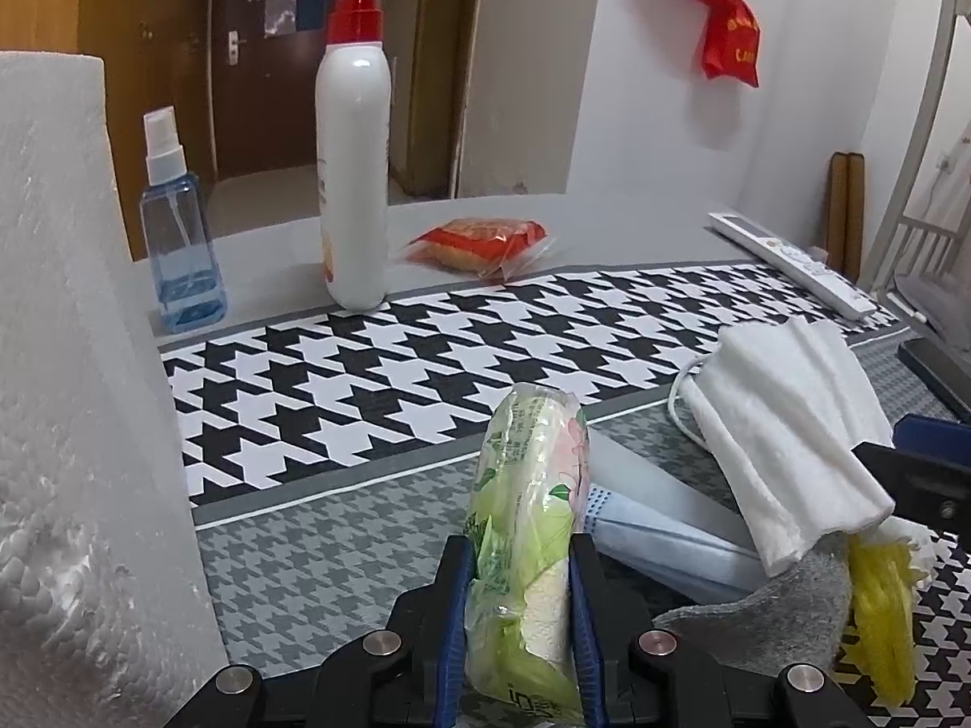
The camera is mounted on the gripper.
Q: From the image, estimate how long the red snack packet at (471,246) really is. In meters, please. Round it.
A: 0.09 metres.
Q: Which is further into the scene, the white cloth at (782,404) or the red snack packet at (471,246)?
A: The red snack packet.
